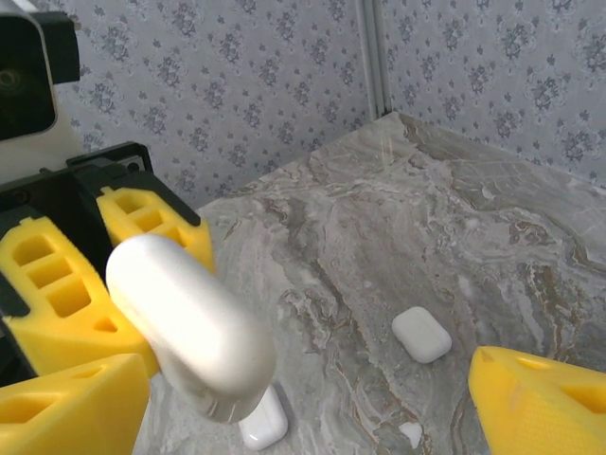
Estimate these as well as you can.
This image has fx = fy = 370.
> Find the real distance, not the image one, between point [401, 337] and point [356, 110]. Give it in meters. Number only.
0.609
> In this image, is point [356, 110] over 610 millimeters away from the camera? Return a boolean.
true
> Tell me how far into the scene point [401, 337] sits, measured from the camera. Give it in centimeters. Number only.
38.7
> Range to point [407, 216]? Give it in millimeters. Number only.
546
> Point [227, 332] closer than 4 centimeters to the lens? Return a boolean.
false
